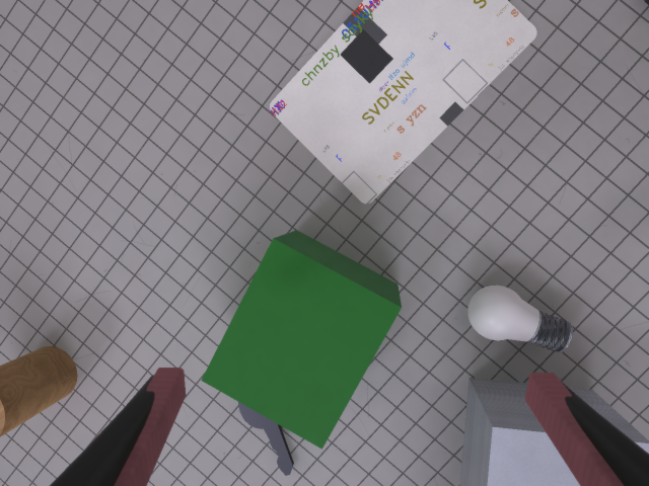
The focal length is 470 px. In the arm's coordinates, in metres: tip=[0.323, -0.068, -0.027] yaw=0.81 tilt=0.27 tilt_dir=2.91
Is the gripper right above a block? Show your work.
Block: at (303, 335)
Where the gripper would land: (362, 347)
Error right in the picture ≈ -0.018 m
Error up in the picture ≈ 0.003 m
Picture right, in the arm's axes = (cos(yaw), sin(yaw)) = (cos(0.81), sin(0.81)) = (0.689, 0.724)
Picture up, in the arm's axes = (-sin(yaw), cos(yaw)) = (-0.724, 0.689)
Move = error right · picture right + error up · picture up = -0.018 · (0.689, 0.724) + 0.003 · (-0.724, 0.689) = (-0.015, -0.011) m
Goal = tip + move = (0.323, -0.068) + (-0.015, -0.011) = (0.308, -0.079) m
Length of the move = √((-0.015)² + (-0.011)²) = 0.019 m
Lined up (within 0.02 m)? 0.019 < 0.02, so yes
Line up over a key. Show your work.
Key: at (272, 434)
Where the gripper would land: (362, 347)
Error right in the picture ≈ -0.036 m
Error up in the picture ≈ -0.049 m
Picture right, in the arm's axes = (cos(yaw), sin(yaw)) = (cos(0.81), sin(0.81)) = (0.689, 0.724)
Picture up, in the arm's axes = (-sin(yaw), cos(yaw)) = (-0.724, 0.689)
Move = error right · picture right + error up · picture up = -0.036 · (0.689, 0.724) + (-0.049) · (-0.724, 0.689) = (0.011, -0.060) m
Goal = tip + move = (0.323, -0.068) + (0.011, -0.060) = (0.334, -0.128) m
Length of the move = √(0.011² + (-0.060)²) = 0.061 m
Lined up before the move (within 0.02 m)? 0.061 ≥ 0.02, so no
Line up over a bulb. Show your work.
Bulb: at (516, 320)
Where the gripper would land: (362, 347)
Error right in the picture ≈ 0.051 m
Error up in the picture ≈ 0.006 m
Picture right, in the arm's axes = (cos(yaw), sin(yaw)) = (cos(0.81), sin(0.81)) = (0.689, 0.724)
Picture up, in the arm's axes = (-sin(yaw), cos(yaw)) = (-0.724, 0.689)
Move = error right · picture right + error up · picture up = 0.051 · (0.689, 0.724) + 0.006 · (-0.724, 0.689) = (0.031, 0.041) m
Goal = tip + move = (0.323, -0.068) + (0.031, 0.041) = (0.354, -0.027) m
Length of the move = √(0.031² + 0.041²) = 0.051 m
Lined up before the move (within 0.02 m)? 0.051 ≥ 0.02, so no
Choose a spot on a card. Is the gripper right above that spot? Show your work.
Card: at (397, 83)
Where the gripper would land: (362, 347)
Error right in the picture ≈ 0.009 m
Error up in the picture ≈ 0.087 m
Picture right, in the arm's axes = (cos(yaw), sin(yaw)) = (cos(0.81), sin(0.81)) = (0.689, 0.724)
Picture up, in the arm's axes = (-sin(yaw), cos(yaw)) = (-0.724, 0.689)
Move = error right · picture right + error up · picture up = 0.009 · (0.689, 0.724) + 0.087 · (-0.724, 0.689) = (-0.057, 0.066) m
Goal = tip + move = (0.323, -0.068) + (-0.057, 0.066) = (0.266, -0.002) m
Length of the move = √((-0.057)² + 0.066²) = 0.087 m
Lined up (within 0.02 m)? 0.087 ≥ 0.02, so no
